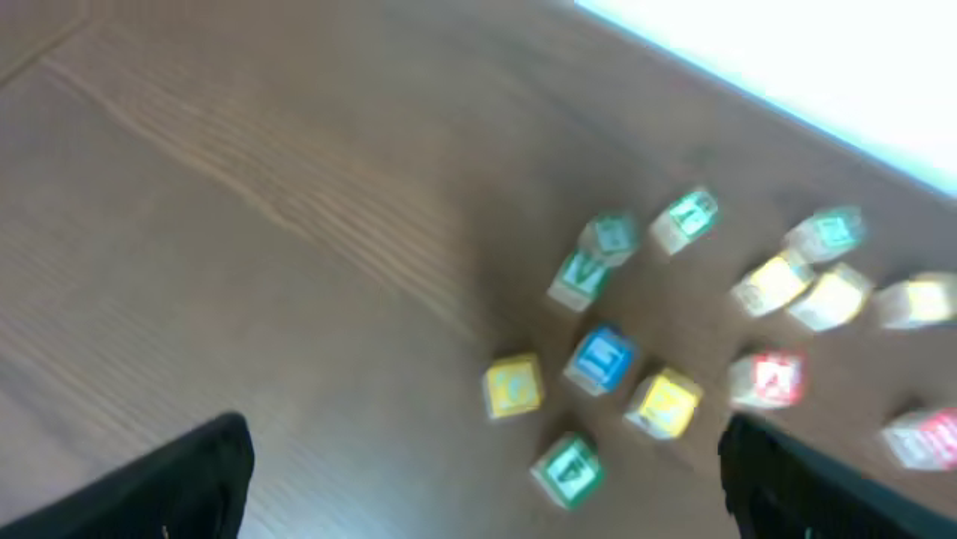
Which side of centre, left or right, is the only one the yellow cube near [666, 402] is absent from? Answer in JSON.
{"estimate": "left"}
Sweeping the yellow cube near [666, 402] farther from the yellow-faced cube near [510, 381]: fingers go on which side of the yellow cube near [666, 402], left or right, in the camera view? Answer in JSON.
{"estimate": "left"}
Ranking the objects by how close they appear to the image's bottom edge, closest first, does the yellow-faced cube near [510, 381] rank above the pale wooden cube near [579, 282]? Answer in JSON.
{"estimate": "yes"}
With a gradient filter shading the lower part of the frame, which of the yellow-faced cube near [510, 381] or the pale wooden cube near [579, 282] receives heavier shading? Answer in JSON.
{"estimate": "the yellow-faced cube"}
